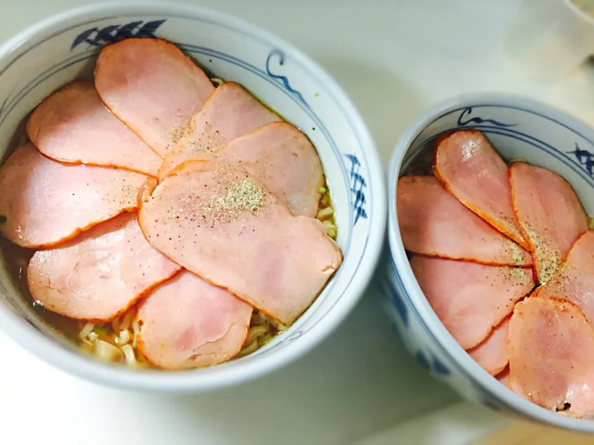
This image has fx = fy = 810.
Query: If I'm looking through this camera, how far away is the ham slice seen at [239, 238]?
A) 61.3 cm
B) 36.6 cm
C) 102.5 cm
Result: B
Query: If I'm looking through this camera, how far away is the surface at [49, 290]?
A) 35.6 cm
B) 13.0 cm
C) 21.5 cm
D) 58.8 cm
Result: A
Query: If I'm looking through this camera, how far away is the surface at [356, 31]?
A) 25.7 cm
B) 14.2 cm
C) 46.4 cm
Result: C
Query: If I'm looking through this camera, how far away is the surface at [125, 50]?
A) 17.7 cm
B) 38.5 cm
Result: B
Query: If I'm looking through this camera, how far away is the surface at [213, 354]?
A) 325.6 cm
B) 35.3 cm
C) 155.3 cm
D) 74.1 cm
Result: B
Query: How far is the surface at [125, 50] located from the ham slice seen at [239, 238]?
A) 21.2 cm
B) 10.7 cm
Result: B
Query: I'm wondering how far the surface at [213, 354] is from the surface at [356, 31].
A) 30.6 cm
B) 63.3 cm
C) 44.0 cm
D) 21.2 cm
Result: D
